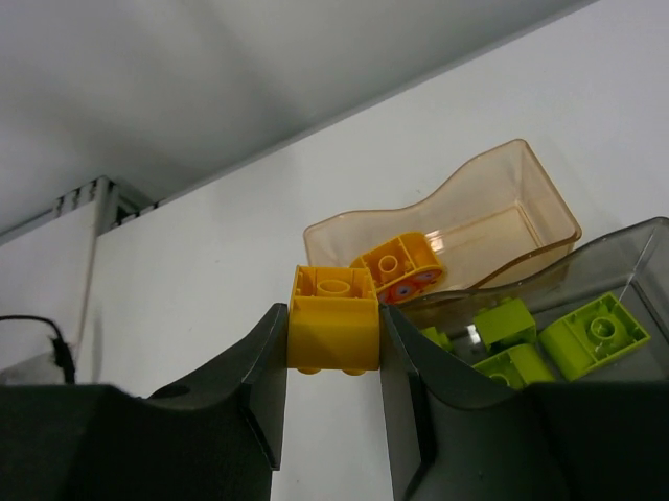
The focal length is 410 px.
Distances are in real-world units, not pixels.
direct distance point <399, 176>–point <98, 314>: 0.348 metres.
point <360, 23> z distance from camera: 0.438 metres.
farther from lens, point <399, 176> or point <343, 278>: Point <399, 176>.
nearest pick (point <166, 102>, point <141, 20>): Point <141, 20>.
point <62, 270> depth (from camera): 0.486 metres.
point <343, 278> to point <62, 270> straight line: 0.459 metres.
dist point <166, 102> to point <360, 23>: 0.240 metres.
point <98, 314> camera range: 0.439 metres.
